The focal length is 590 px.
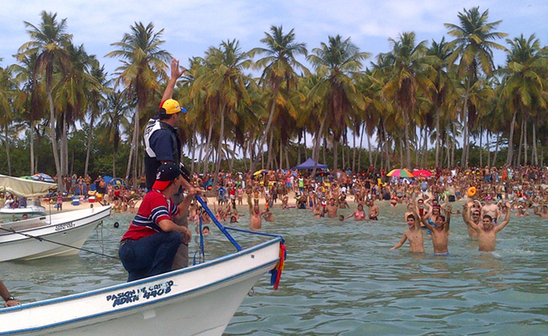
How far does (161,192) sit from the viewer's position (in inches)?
230

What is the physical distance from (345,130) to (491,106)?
1390cm

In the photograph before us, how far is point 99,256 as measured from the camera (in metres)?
16.0

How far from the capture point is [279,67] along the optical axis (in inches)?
1732

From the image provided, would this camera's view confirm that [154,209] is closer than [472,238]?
Yes

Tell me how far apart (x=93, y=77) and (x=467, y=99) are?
3241 cm

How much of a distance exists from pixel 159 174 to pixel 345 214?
24.5 metres

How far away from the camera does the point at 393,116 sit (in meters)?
55.0

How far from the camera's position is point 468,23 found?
158ft

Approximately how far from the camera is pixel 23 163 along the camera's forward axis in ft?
202

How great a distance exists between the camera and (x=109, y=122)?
190 ft

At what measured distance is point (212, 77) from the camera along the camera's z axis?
43594 mm

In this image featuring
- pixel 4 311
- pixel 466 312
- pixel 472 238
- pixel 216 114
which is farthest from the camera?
pixel 216 114

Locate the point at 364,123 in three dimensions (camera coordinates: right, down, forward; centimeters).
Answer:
(873, -430, 5728)

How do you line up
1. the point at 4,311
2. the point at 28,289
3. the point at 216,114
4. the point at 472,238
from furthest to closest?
the point at 216,114 > the point at 472,238 > the point at 28,289 > the point at 4,311

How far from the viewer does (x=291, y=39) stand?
148 feet

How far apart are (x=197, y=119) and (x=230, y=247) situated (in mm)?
33409

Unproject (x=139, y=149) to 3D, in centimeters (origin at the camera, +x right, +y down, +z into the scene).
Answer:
(-1506, -203, 6631)

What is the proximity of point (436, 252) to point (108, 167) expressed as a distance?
52237 mm

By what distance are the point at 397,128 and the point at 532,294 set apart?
1862 inches

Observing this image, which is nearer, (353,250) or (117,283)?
(117,283)

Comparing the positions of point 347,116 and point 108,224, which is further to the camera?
point 347,116

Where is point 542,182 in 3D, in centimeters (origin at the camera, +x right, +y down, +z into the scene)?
(1949, 107, 4297)
